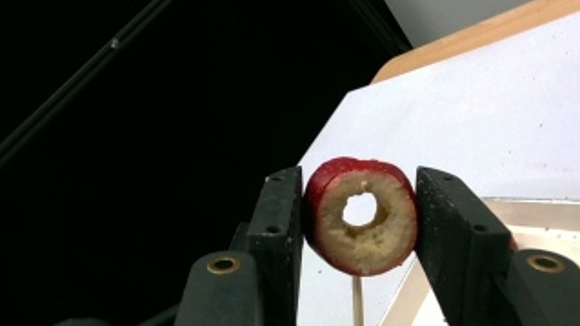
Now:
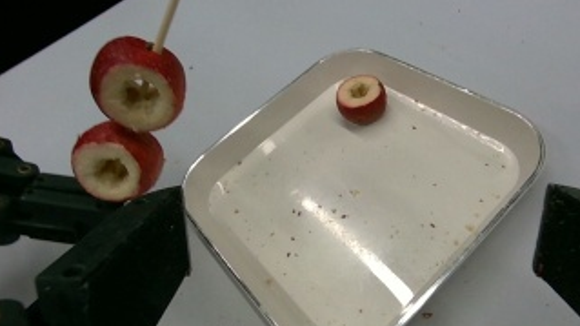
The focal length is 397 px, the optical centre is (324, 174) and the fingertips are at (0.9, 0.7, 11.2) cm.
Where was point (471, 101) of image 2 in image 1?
out of view
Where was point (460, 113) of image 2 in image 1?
out of view
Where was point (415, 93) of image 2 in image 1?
[541, 222]
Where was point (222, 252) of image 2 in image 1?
out of view
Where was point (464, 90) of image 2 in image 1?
out of view
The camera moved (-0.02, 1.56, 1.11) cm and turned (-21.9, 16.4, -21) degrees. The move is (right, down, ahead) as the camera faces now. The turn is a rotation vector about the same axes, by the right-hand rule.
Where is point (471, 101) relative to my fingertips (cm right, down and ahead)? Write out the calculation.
Match in image 1: out of view, so can't triangulate
Depth by eye: about 20.7 cm
Right of the camera = (x - centre x) * depth / focal length = (471 - 324) * 20.7 / 397 = 7.7 cm
Down from the camera = (y - centre y) * depth / focal length = (101 - 174) * 20.7 / 397 = -3.8 cm
From the fingertips = (right, down, depth) - fingertips = (7.7, -3.8, 20.7) - (0.9, 0.7, 11.2) = (6.8, -4.5, 9.5) cm
Would the fingertips close on that exact spot? no
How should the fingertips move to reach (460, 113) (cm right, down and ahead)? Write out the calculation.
Match in image 1: out of view, so can't triangulate
Depth by eye: about 21.6 cm
Right of the camera = (x - centre x) * depth / focal length = (460 - 324) * 21.6 / 397 = 7.4 cm
Down from the camera = (y - centre y) * depth / focal length = (113 - 174) * 21.6 / 397 = -3.3 cm
From the fingertips = (right, down, depth) - fingertips = (7.4, -3.3, 21.6) - (0.9, 0.7, 11.2) = (6.5, -4.0, 10.4) cm
Would the fingertips close on that exact spot? no
